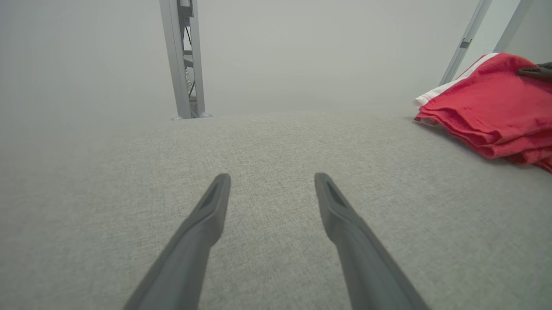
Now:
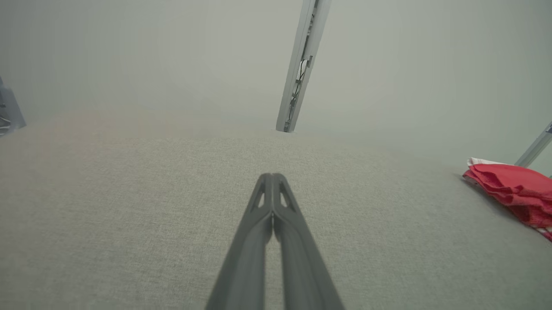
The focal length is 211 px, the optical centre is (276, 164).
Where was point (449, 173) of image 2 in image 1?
[397, 117]
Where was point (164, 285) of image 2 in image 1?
out of view
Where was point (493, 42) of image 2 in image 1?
out of view
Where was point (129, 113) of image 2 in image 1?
out of view
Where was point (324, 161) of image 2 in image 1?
[236, 160]
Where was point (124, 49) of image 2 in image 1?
out of view
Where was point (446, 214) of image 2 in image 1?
[436, 188]
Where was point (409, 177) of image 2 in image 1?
[364, 142]
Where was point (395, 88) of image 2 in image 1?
[308, 30]
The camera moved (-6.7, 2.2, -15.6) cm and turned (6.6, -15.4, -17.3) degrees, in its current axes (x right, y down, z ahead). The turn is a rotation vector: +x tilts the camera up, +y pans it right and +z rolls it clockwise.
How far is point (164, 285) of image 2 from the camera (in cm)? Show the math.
Same point in image 1: out of view, so can't triangulate
Depth by eye ~ 16.0 cm
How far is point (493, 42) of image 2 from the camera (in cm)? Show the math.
Same point in image 1: out of view, so can't triangulate
Depth by eye ~ 62.9 cm
